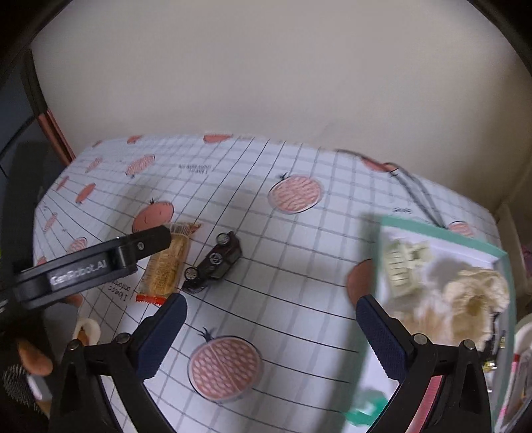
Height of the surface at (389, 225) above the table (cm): 2
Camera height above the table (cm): 19
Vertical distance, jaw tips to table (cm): 6
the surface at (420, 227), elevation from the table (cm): 3
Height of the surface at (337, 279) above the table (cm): 0
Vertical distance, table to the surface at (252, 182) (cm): 0
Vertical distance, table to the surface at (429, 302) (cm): 4
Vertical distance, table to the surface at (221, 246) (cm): 3
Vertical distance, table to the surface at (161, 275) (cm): 2
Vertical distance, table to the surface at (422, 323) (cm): 3
